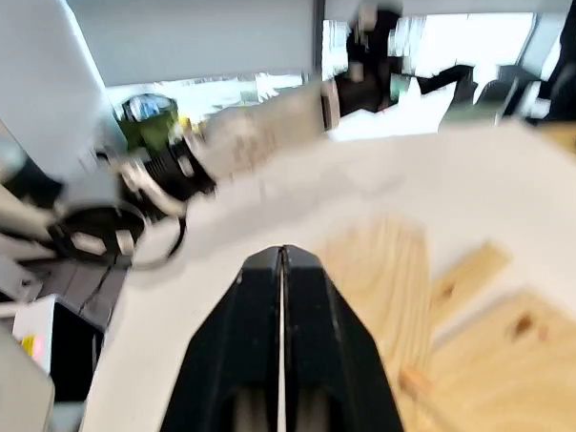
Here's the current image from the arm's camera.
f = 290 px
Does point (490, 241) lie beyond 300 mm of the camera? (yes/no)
yes
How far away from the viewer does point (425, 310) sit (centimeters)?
It's 30.2 cm away.
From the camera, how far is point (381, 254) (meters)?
It's about 0.363 m away.
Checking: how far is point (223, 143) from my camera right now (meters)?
Point (223, 143) sits about 0.244 m away.
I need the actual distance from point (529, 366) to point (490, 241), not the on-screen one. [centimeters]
Estimated: 16.1 cm.
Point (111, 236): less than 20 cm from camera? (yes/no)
no
